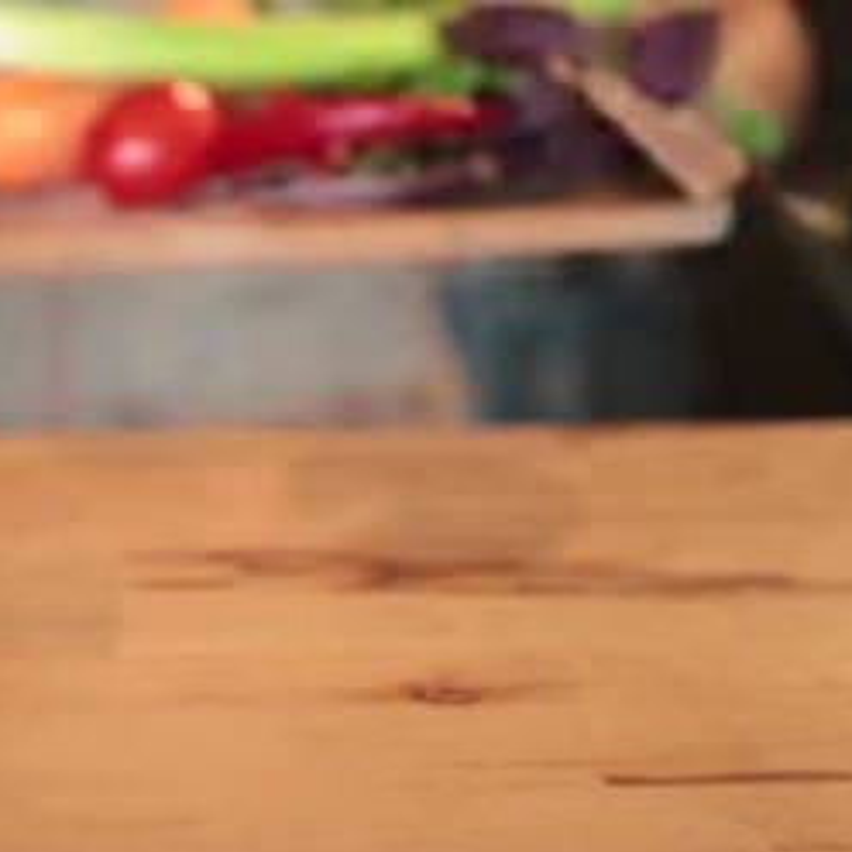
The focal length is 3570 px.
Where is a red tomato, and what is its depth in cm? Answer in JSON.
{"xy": [156, 142], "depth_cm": 134.4}
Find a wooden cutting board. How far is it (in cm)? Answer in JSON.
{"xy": [135, 238], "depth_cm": 135.4}
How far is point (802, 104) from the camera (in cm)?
135.5
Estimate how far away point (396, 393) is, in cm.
137.2
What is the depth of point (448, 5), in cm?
133.8
